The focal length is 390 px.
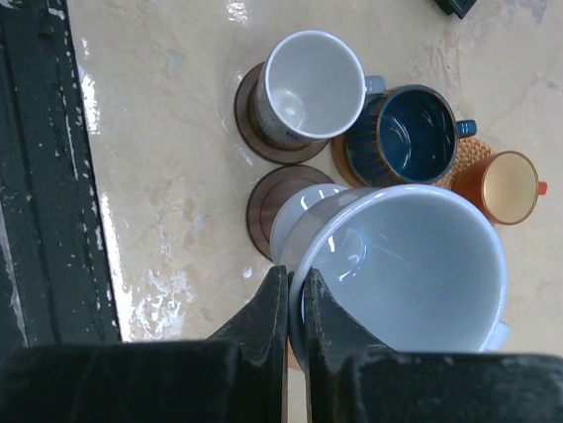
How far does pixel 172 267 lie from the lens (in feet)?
1.054

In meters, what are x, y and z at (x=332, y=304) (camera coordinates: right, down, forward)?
(0.013, 0.024, 0.101)

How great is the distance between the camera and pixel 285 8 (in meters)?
0.341

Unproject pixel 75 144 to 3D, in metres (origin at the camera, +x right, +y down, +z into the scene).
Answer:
(-0.154, -0.050, 0.300)

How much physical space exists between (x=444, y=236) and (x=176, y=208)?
0.224m

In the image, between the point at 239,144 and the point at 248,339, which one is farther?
the point at 239,144

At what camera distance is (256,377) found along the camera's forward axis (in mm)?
45

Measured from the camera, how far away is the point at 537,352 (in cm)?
3.2

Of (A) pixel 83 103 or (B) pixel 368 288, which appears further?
(A) pixel 83 103

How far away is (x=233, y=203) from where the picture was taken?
13.09 inches

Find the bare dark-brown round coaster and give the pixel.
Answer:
(271, 205)

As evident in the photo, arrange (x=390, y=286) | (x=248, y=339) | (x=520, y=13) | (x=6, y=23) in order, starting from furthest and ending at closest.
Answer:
1. (x=520, y=13)
2. (x=6, y=23)
3. (x=390, y=286)
4. (x=248, y=339)

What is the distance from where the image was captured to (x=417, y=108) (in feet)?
1.073

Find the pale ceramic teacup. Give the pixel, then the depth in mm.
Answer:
(402, 271), 181 mm

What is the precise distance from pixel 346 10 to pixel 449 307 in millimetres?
294

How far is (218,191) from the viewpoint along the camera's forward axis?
1.080 feet

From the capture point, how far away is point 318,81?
29.4 centimetres

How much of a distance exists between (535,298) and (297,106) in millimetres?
340

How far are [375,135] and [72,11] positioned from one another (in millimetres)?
244
